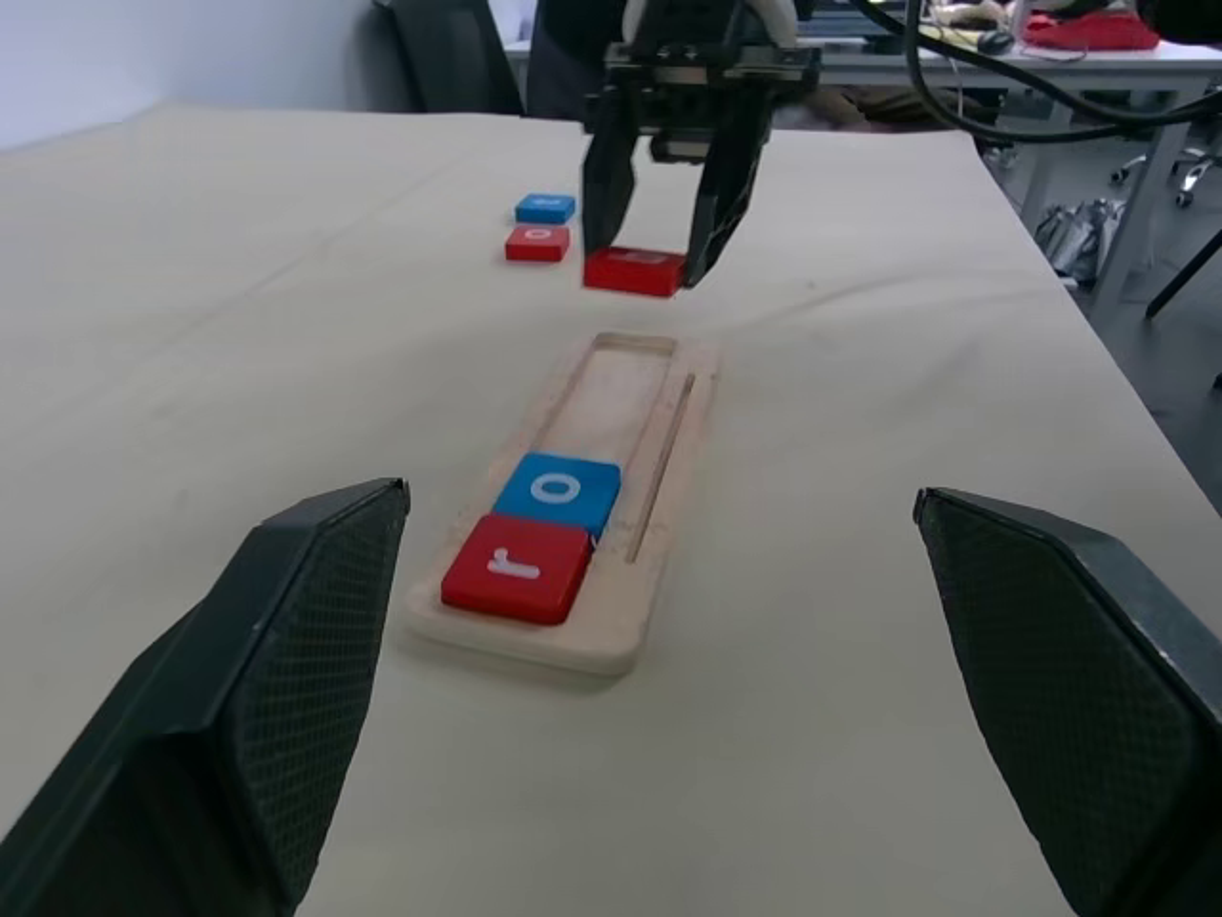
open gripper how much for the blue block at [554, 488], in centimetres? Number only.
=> 2.9
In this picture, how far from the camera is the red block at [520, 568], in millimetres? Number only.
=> 178
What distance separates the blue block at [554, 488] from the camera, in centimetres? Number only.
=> 20.3
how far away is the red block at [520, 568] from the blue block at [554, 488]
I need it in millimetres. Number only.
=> 32
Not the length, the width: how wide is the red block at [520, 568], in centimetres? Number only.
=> 3.0
